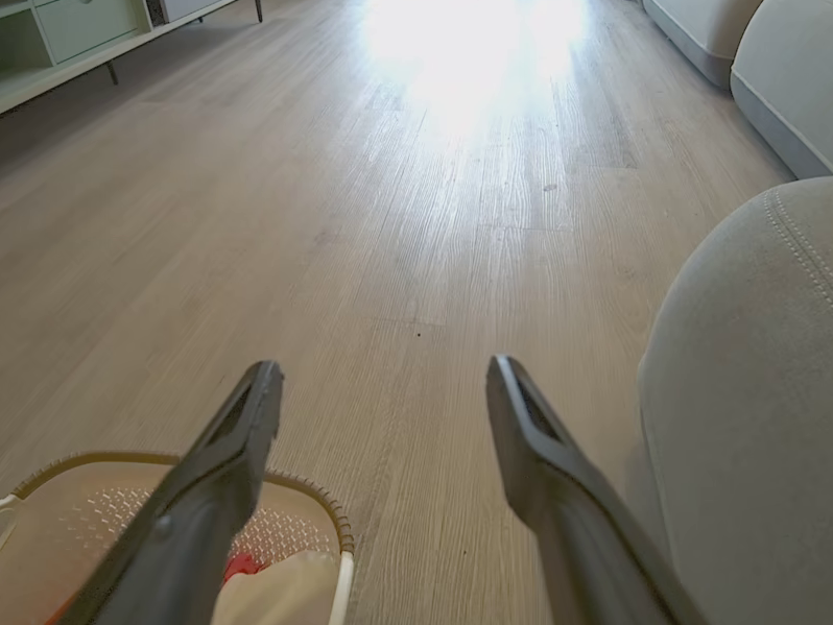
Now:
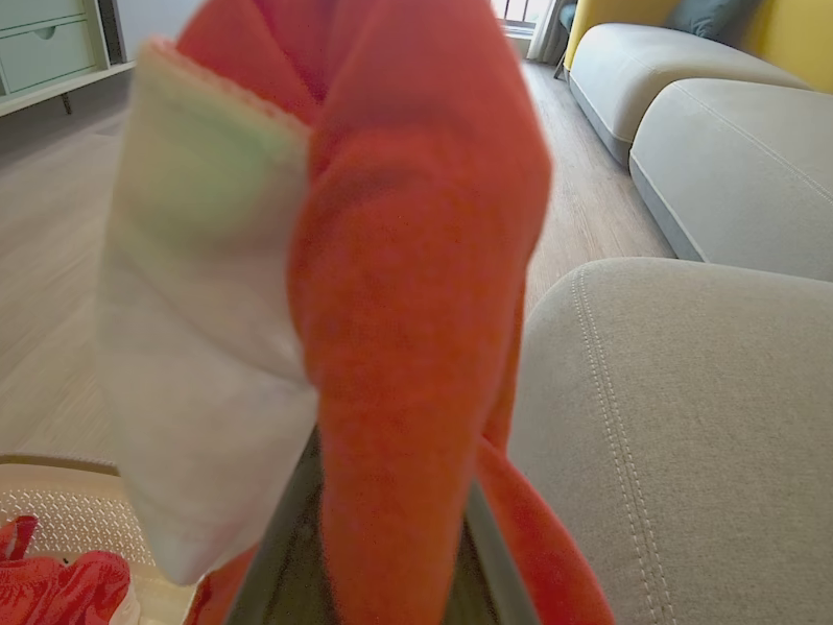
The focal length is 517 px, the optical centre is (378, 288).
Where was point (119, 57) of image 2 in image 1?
[161, 18]
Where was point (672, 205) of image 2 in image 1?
[797, 124]
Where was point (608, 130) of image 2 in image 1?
[699, 48]
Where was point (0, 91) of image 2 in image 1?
[46, 63]
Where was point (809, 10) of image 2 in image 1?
out of view
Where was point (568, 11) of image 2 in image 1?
out of view
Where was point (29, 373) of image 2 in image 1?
[107, 353]
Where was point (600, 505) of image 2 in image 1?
out of view
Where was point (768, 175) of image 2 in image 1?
out of view
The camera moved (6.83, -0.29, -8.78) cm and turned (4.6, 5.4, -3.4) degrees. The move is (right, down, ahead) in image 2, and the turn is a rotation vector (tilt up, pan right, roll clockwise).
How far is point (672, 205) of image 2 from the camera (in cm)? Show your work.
In image 1: (797, 124)
Lens distortion: too large to triangulate
Depth by eye ≈ 118.0 cm
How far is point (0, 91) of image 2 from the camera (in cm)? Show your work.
In image 1: (46, 63)
Lens distortion: too large to triangulate
Depth by eye ≈ 134.4 cm
